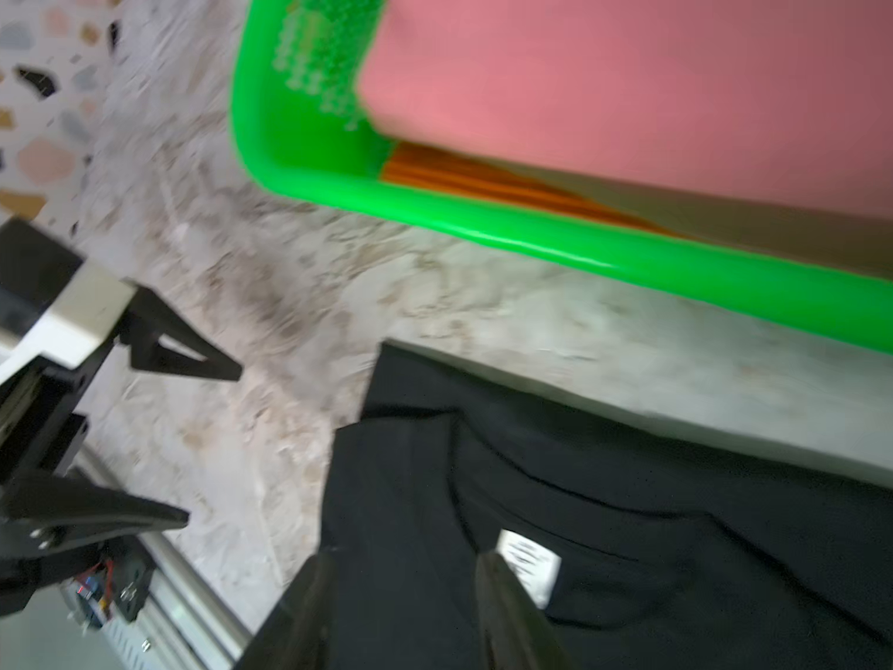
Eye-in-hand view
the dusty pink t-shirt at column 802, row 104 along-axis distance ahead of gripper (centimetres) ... 8.7
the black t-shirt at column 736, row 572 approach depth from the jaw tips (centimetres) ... 5.0
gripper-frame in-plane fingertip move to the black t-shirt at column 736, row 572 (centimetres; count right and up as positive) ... (14.1, -6.8)
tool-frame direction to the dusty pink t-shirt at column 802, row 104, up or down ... up
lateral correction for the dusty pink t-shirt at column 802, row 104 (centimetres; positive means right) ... 12.9
